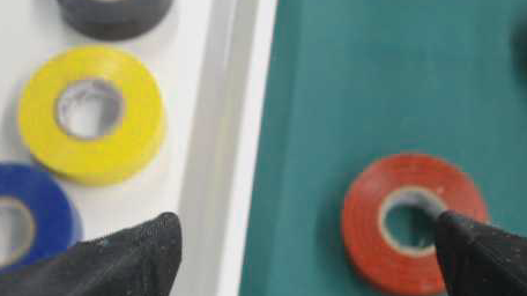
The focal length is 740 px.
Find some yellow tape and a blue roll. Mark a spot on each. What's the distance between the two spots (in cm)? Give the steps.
Yellow tape: at (103, 160), depth ≈ 37.6 cm
Blue roll: at (8, 217), depth ≈ 38.7 cm
Gap in the image plane ≈ 6.1 cm
Depth gap = 38.7 − 37.6 = 1.1 cm
Distance = √(gap in the image plane² + depth gap²) = √(6.1² + 1.1²) = 6.2 cm
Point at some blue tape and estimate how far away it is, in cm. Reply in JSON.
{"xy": [23, 183], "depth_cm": 37.1}
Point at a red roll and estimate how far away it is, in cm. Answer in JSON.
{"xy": [406, 179], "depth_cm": 37.9}
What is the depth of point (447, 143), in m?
0.41
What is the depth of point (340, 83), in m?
0.42
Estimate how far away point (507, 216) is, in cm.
39.4
